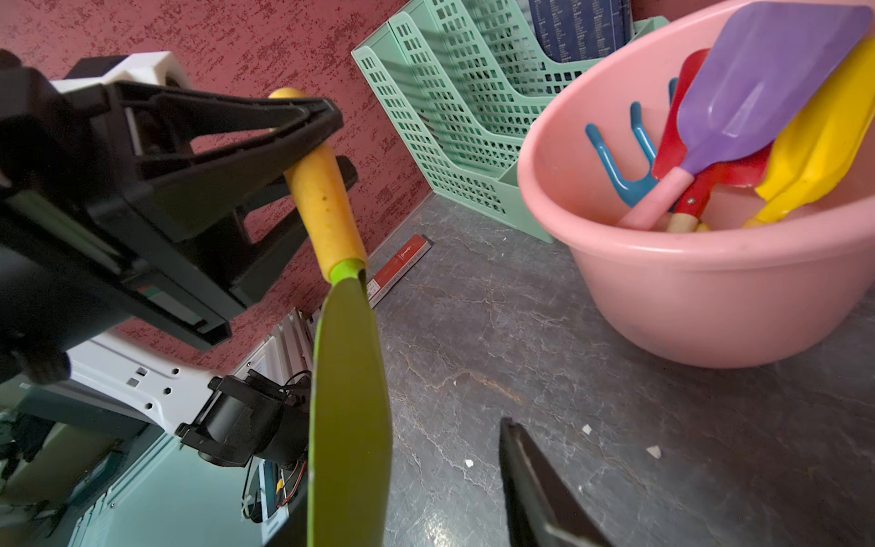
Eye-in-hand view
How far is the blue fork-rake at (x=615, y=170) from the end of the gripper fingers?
roughly 10.9 in
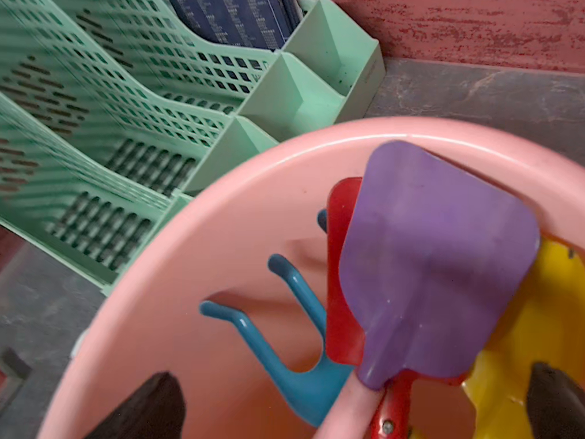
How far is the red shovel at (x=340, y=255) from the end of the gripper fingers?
roughly 3.5 in
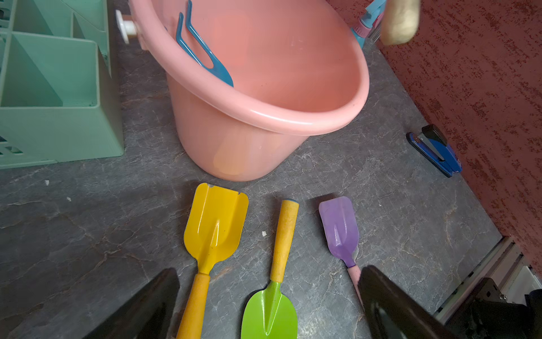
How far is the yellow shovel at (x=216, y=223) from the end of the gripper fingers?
roughly 6.8 in
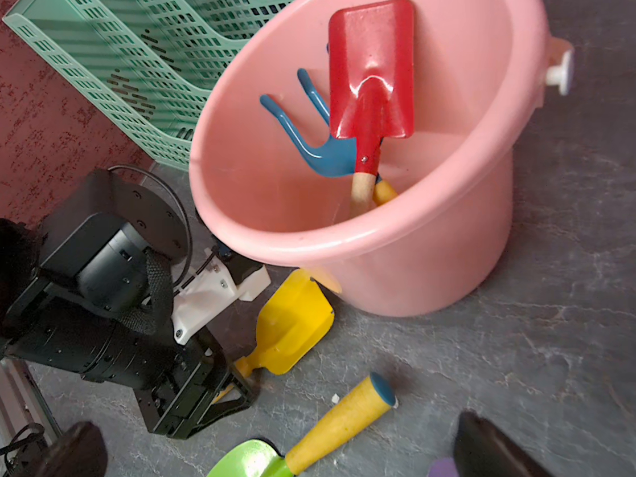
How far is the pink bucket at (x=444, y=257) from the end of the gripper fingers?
roughly 6.7 in
